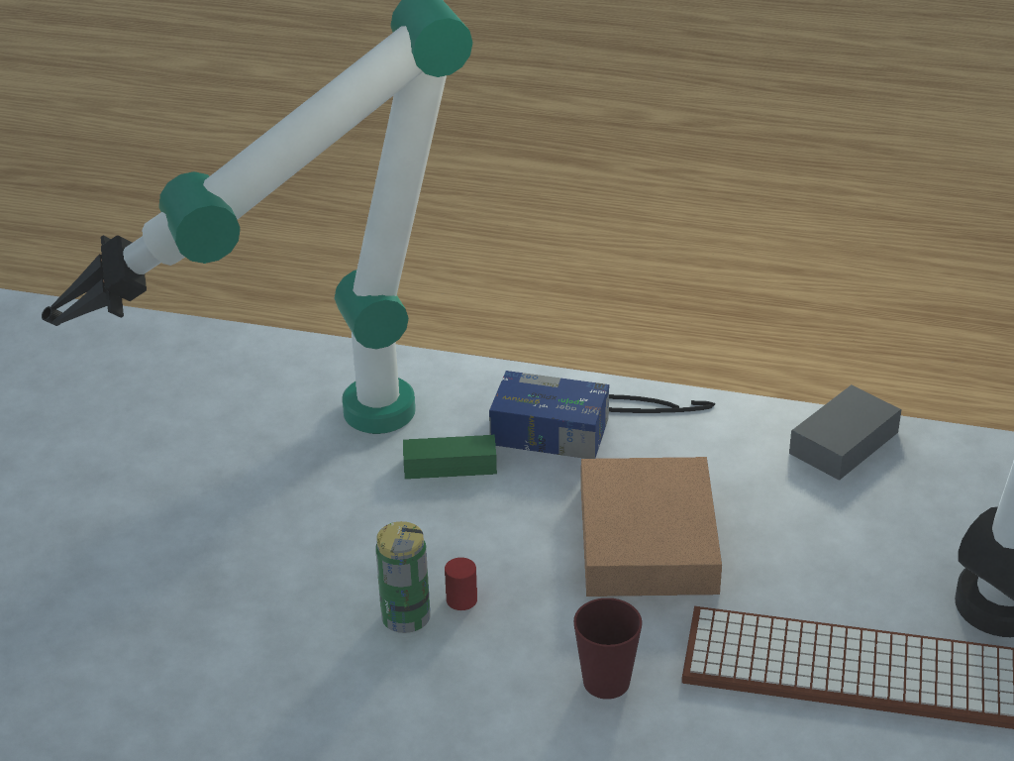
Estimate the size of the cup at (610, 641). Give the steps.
Physical span ≈ 12.3 cm
Edges: (603, 597), (619, 695)
Apparent span = √((619 − 603)² + (695 − 597)²) = 99 px
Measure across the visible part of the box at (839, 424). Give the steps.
Physical span ≈ 9.8 cm
Edges: (825, 406), (866, 457)
Apparent span = √((866 − 825)² + (457 − 406)²) = 65 px
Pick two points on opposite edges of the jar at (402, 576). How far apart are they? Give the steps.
Physical span ≈ 6.2 cm
Edges: (378, 578), (426, 575)
Apparent span = √((426 − 378)² + (578 − 575)²) = 48 px
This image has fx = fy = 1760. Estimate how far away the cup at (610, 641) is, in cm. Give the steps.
Depth = focal length × physical span / apparent span = 1760 × 12.3 / 99 = 218.7 cm
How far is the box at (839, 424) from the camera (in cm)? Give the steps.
Depth = focal length × physical span / apparent span = 1760 × 9.8 / 65 = 265.4 cm
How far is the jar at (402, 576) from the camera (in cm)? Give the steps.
Depth = focal length × physical span / apparent span = 1760 × 6.2 / 48 = 227.3 cm
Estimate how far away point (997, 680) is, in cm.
219.8
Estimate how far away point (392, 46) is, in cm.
229.9
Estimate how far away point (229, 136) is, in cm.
463.2
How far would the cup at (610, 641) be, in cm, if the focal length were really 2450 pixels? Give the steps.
Depth = focal length × physical span / apparent span = 2450 × 12.3 / 99 = 304.4 cm
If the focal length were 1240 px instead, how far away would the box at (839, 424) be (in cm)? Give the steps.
Depth = focal length × physical span / apparent span = 1240 × 9.8 / 65 = 187.0 cm
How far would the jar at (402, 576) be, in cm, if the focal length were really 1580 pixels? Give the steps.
Depth = focal length × physical span / apparent span = 1580 × 6.2 / 48 = 204.1 cm
